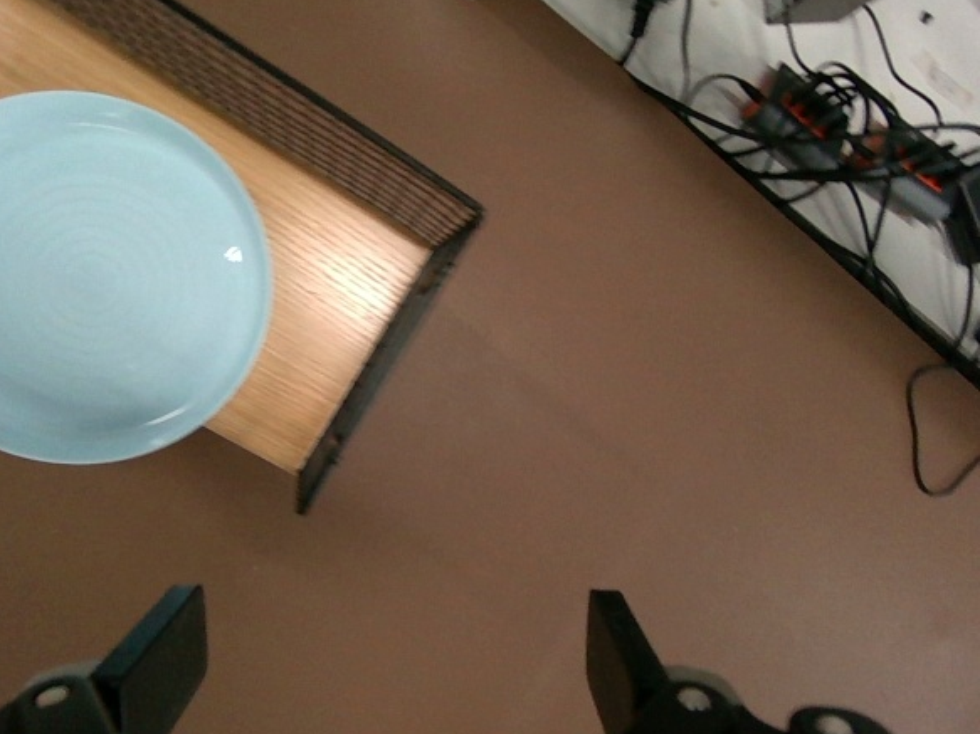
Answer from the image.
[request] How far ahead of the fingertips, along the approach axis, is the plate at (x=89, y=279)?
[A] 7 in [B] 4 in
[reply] A
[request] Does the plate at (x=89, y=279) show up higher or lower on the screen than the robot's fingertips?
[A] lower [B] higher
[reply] B
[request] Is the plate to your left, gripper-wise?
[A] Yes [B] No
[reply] A
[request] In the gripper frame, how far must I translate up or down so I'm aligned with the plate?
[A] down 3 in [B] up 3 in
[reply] B
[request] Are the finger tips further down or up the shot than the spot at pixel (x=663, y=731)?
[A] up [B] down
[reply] A
